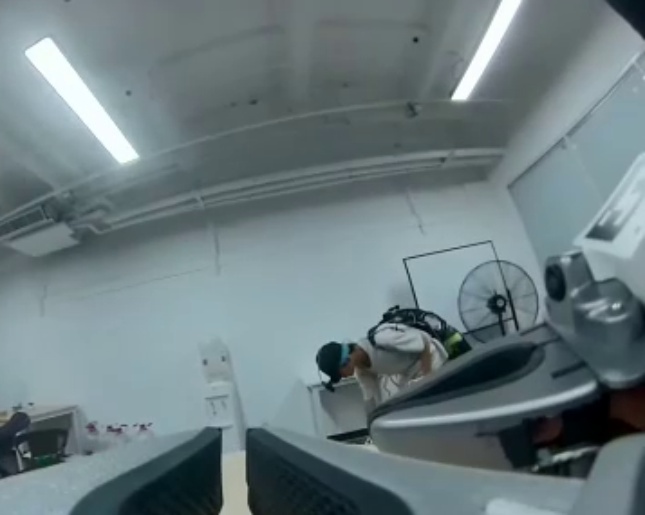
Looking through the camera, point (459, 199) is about 3.84 metres away.
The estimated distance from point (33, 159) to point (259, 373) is 3.32 metres.
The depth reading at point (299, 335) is 2.83 metres.
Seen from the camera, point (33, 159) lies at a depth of 1.71 metres.
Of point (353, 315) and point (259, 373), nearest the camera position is point (259, 373).
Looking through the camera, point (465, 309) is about 2.80 metres away.
